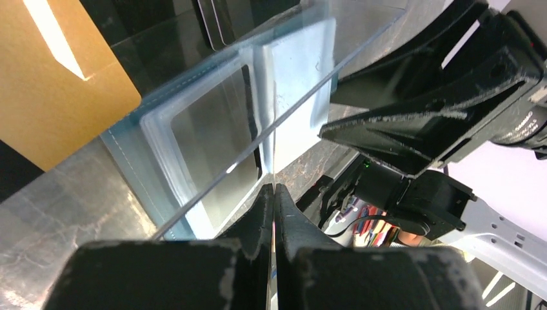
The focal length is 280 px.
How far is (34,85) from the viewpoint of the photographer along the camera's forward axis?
71 millimetres

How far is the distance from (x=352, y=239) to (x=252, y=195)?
569mm

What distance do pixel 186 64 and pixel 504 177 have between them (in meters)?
0.690

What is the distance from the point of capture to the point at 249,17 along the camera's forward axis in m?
0.127

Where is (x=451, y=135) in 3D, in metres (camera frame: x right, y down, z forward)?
(0.112, -0.013, 0.179)

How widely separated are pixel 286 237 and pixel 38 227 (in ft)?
0.313

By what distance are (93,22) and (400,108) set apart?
0.166 m

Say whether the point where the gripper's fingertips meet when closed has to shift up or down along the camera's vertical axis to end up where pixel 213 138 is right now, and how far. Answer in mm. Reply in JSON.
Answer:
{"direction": "up", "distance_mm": 28}

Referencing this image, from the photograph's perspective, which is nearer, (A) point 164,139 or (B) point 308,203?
(A) point 164,139

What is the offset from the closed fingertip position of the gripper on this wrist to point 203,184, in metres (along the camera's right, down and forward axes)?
(-0.042, -0.002, 0.015)

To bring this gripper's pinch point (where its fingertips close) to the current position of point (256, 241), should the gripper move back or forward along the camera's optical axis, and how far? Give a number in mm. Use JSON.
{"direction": "back", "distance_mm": 72}

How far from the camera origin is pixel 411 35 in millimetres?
393

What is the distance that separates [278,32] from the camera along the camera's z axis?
154mm

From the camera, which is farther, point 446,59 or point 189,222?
point 446,59

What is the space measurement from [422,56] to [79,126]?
0.688 ft

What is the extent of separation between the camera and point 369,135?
0.662 ft

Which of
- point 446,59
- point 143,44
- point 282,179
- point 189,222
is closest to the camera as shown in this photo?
point 143,44

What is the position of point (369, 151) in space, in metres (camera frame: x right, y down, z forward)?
(0.070, -0.004, 0.213)

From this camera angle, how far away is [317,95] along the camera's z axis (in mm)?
200

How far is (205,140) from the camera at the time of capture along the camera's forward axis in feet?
0.490

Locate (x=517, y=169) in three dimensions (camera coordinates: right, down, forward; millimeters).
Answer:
(479, 26, 555)

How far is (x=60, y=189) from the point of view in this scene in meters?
0.104

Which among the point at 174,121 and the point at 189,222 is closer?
the point at 174,121

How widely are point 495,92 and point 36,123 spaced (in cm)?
19.5

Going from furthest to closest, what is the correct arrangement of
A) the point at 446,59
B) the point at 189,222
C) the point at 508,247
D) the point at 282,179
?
the point at 508,247
the point at 282,179
the point at 446,59
the point at 189,222

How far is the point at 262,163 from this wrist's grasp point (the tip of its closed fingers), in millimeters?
53

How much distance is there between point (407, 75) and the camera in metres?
0.213
